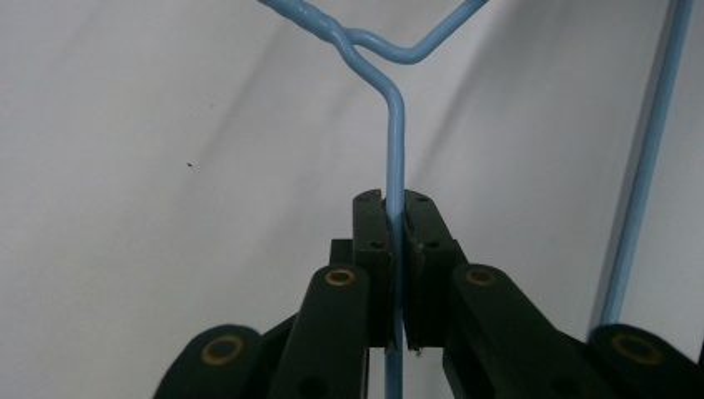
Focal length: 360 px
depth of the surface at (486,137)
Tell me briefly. Close to 0.139 metres.
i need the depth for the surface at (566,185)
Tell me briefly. 0.132 metres, roughly.
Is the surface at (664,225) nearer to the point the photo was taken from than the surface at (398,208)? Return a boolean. false
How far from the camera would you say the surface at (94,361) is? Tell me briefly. 0.129 metres.
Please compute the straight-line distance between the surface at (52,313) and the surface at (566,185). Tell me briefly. Best guess: 0.197 metres.
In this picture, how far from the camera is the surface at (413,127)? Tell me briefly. 0.142 metres, roughly.
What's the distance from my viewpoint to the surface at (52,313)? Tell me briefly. Depth: 0.134 metres.
